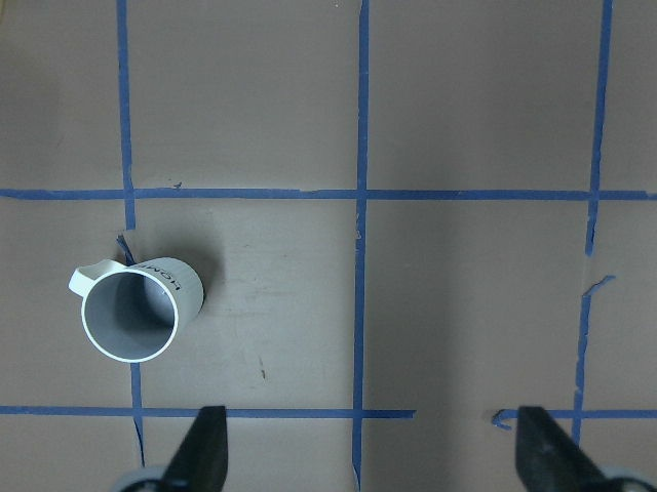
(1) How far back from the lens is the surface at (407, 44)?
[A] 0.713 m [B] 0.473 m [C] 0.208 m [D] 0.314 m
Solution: B
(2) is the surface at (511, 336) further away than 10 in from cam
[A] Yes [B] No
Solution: A
